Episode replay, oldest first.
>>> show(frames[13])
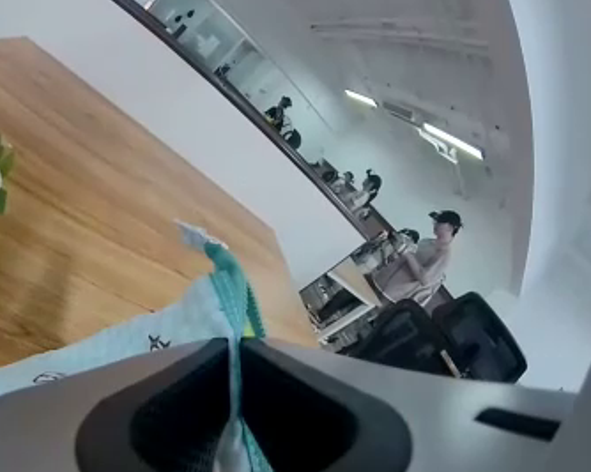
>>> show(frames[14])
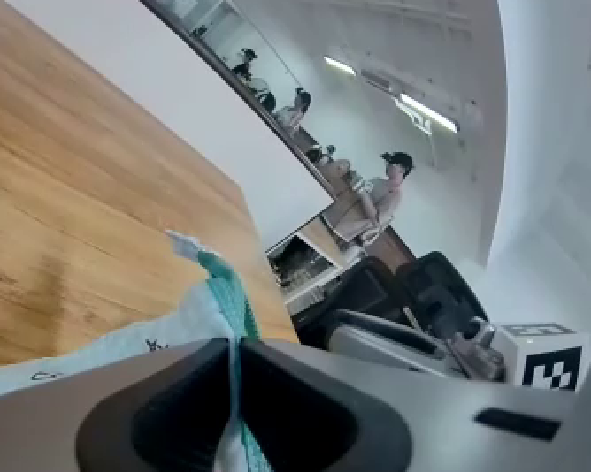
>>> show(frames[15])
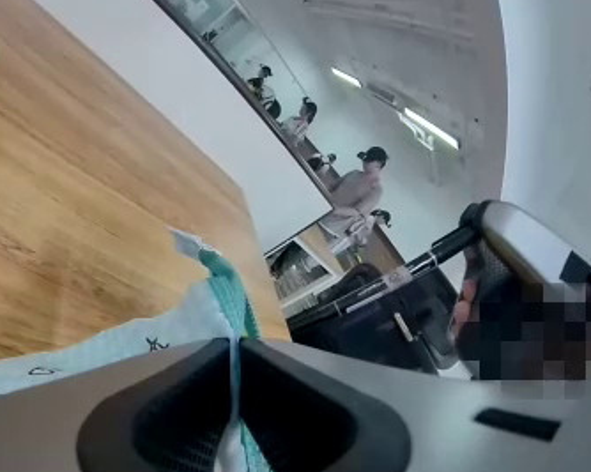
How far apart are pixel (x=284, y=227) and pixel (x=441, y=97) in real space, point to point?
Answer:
Approximately 4.09m.
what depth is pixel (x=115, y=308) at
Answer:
Approximately 0.25m.
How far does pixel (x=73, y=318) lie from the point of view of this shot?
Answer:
Approximately 0.19m.
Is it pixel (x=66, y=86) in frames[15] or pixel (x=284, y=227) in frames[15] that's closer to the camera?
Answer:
Pixel (x=66, y=86) in frames[15].
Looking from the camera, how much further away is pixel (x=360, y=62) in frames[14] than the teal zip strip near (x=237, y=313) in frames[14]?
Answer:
Approximately 4.63m.
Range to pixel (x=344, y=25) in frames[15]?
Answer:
Approximately 4.35m.
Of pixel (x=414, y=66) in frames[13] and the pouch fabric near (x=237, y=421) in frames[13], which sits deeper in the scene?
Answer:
Pixel (x=414, y=66) in frames[13].
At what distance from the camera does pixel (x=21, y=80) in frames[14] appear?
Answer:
Approximately 0.24m.
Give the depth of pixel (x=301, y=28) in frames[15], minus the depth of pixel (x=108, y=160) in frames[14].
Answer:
4.45m.
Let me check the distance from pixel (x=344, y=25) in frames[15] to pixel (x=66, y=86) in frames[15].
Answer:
Approximately 5.69m.
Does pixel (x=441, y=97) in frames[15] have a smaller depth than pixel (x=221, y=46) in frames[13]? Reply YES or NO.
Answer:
YES.
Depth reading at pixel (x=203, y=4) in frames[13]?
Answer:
Approximately 4.02m.
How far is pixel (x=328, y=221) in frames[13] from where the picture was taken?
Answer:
Approximately 1.10m.
